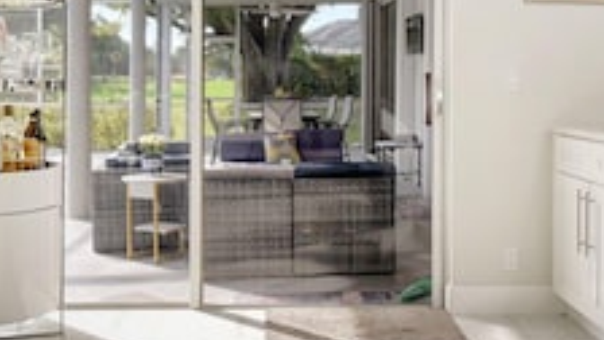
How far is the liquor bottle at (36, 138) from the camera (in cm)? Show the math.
Edges: (35, 108), (35, 168)
Real span ≈ 26.7 cm
Span in the image = 168 - 108 = 60 px
Focal length ≈ 830 px
Depth = focal length * real span / span in the image = 830 * 26.7 / 60 = 369.4 cm
